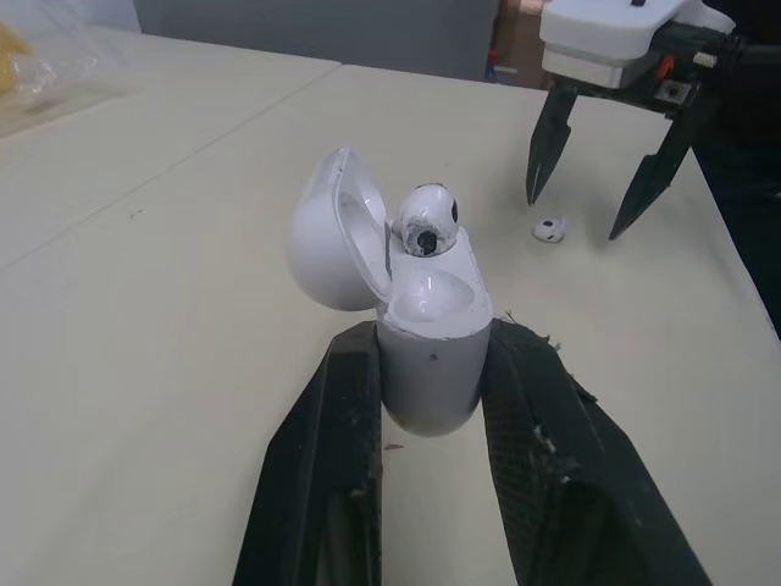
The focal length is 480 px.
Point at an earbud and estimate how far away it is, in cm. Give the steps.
Pixel: (427, 219)
Edges: (425, 184), (425, 255)
Size in pixels = 255 − 184 = 71 px
Real size ≈ 1.3 cm
Distance = focal length × real size ÷ size in pixels = 480 × 1.3 ÷ 71 = 8.8 cm
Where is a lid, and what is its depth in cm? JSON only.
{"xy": [337, 249], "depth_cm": 8.1}
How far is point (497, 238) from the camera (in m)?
0.298
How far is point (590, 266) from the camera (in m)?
0.283
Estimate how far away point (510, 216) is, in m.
0.318
